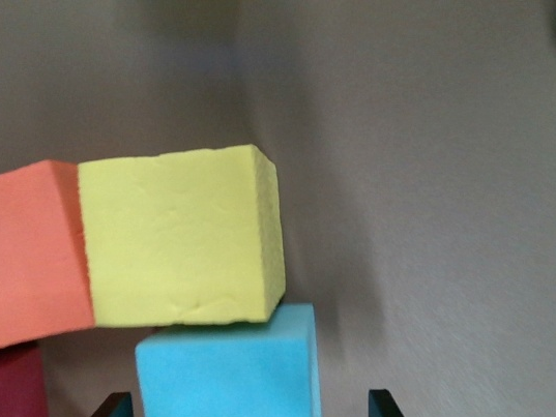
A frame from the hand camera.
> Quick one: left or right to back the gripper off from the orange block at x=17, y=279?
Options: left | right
right
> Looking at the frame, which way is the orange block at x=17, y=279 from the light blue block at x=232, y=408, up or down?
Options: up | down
up
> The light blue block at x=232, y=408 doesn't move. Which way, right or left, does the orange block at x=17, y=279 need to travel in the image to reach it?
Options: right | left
right
